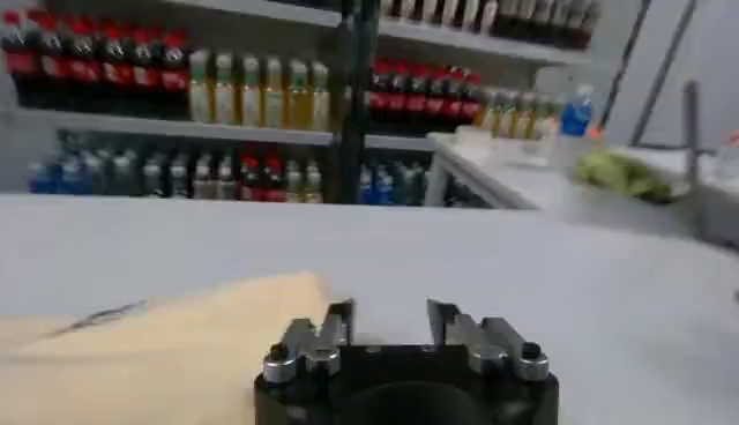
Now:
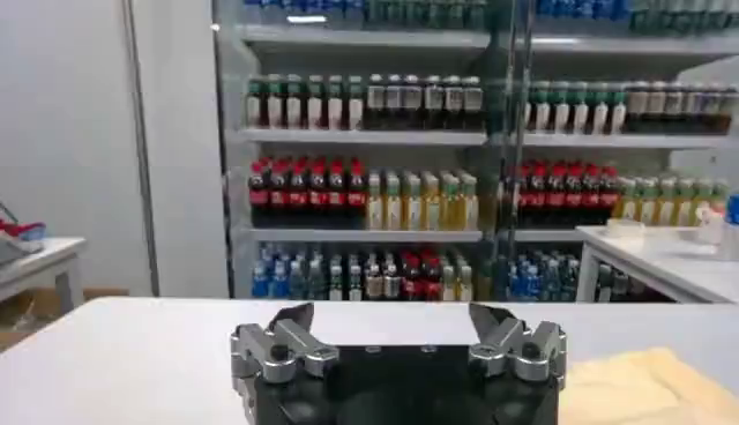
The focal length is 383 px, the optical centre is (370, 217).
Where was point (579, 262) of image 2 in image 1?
[429, 174]
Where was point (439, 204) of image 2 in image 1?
[282, 97]
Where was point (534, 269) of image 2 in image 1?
[388, 180]
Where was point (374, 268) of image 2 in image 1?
[202, 170]
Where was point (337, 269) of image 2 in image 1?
[155, 170]
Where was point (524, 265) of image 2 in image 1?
[380, 175]
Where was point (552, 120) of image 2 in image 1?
[419, 8]
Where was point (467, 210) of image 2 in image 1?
[315, 107]
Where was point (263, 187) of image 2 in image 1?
[30, 50]
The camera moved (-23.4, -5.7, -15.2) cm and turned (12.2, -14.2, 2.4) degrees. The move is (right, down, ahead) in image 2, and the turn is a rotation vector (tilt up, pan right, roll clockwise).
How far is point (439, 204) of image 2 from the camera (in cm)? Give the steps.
Match in image 1: (282, 97)
Lens distortion: small
Corrected for the turn = (282, 97) rotated by (-12.2, 14.2, -2.4) degrees = (377, 186)
Parallax in x = 377 - 439 = -62 px
Pixels from centre = 377 - 370 = 7 px
Depth = (focal length * move right - pixels from centre * move ahead) / parallax = (383 * (-23.4) - 7 * (-15.2)) / (-62) = (-8962.2 - (-106.4)) / (-62) = -8855.8 / (-62) = 142.8 cm
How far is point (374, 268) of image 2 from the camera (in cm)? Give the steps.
Match in image 1: (202, 170)
Lens distortion: small
Corrected for the turn = (202, 170) rotated by (-12.2, 14.2, -2.4) degrees = (306, 257)
Parallax in x = 306 - 374 = -68 px
Pixels from centre = 306 - 370 = -64 px
Depth = (focal length * move right - pixels from centre * move ahead) / parallax = (383 * (-23.4) - (-64) * (-15.2)) / (-68) = (-8962.2 - 972.8) / (-68) = -9935 / (-68) = 146.1 cm
